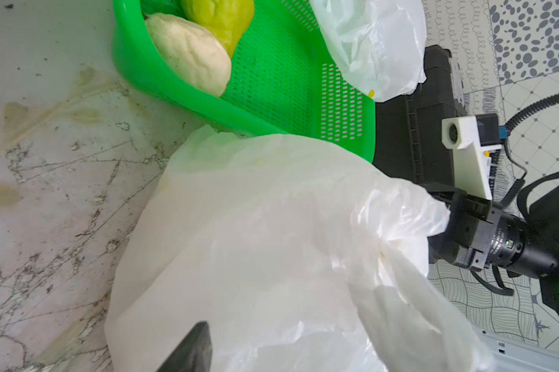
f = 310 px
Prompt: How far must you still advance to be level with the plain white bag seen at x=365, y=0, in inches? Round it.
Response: 17 in

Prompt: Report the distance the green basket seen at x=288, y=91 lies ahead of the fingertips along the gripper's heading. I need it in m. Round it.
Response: 0.40 m

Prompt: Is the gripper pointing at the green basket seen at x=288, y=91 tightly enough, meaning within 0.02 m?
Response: no

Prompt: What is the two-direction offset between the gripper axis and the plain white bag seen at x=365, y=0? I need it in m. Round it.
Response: right: 0.08 m and up: 0.08 m

